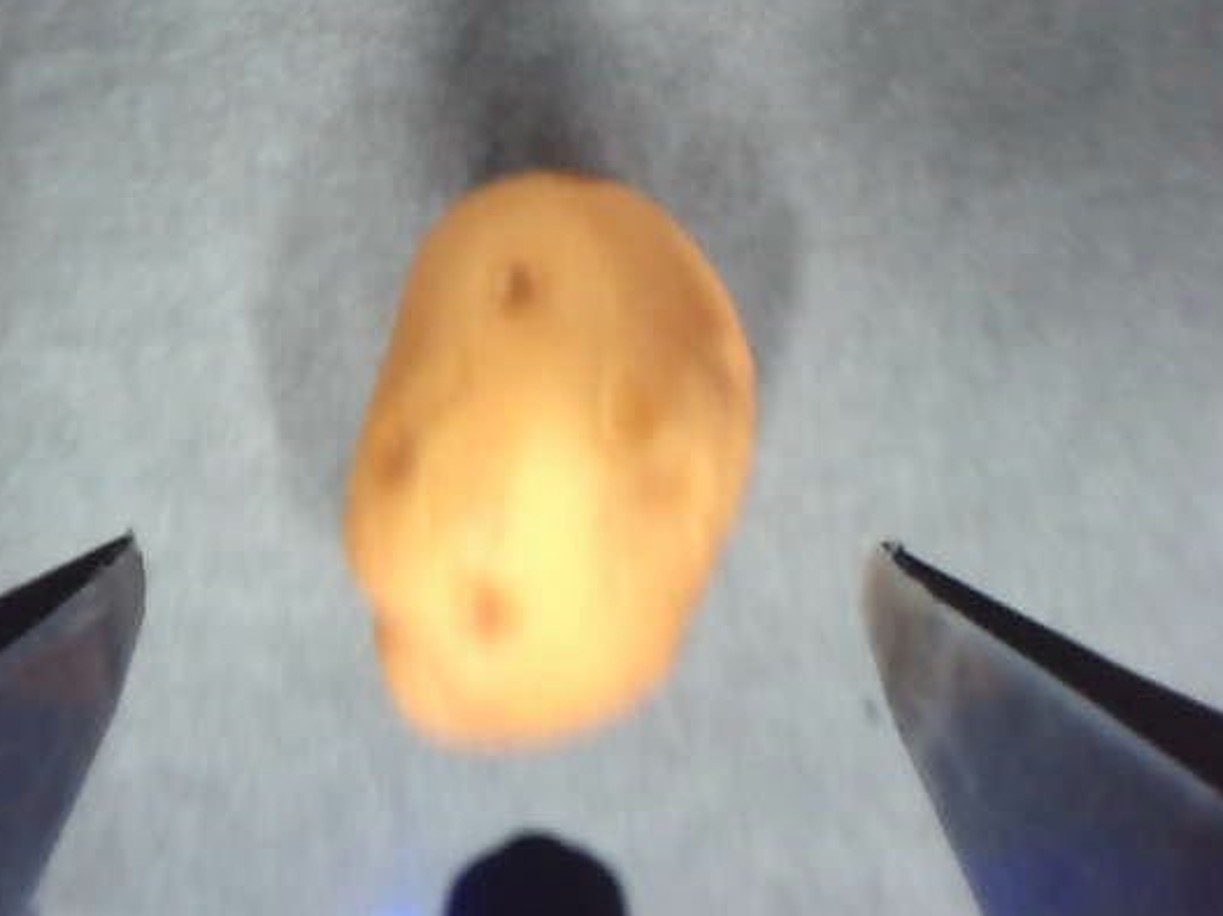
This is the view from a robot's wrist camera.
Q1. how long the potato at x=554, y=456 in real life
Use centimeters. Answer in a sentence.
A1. I'd say 9.7cm.

